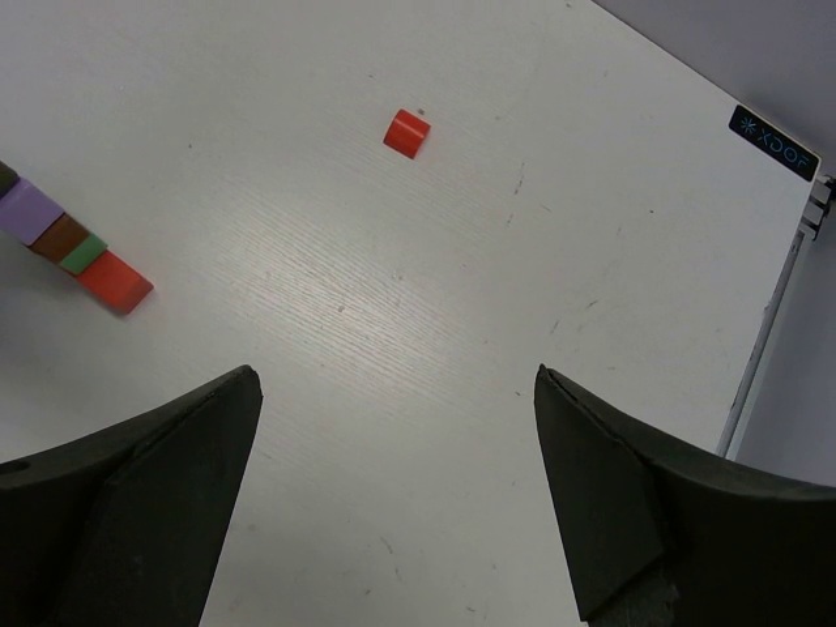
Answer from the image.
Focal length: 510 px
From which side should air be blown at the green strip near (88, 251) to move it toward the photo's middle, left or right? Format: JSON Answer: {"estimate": "left"}
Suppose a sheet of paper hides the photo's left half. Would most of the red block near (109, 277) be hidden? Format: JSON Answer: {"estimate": "yes"}
